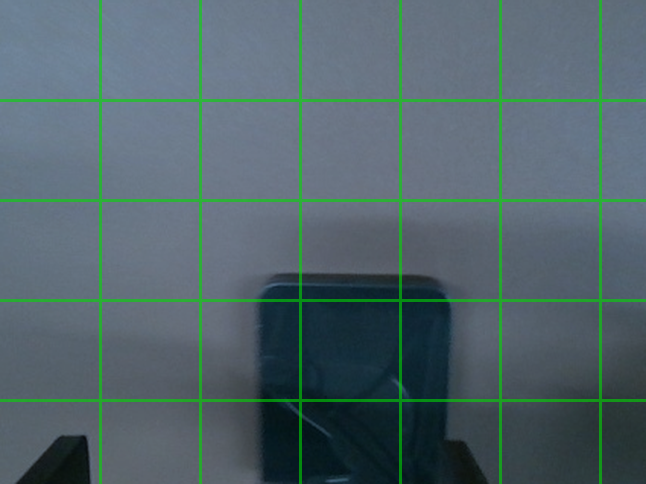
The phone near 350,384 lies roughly 66 mm from the fingertips.
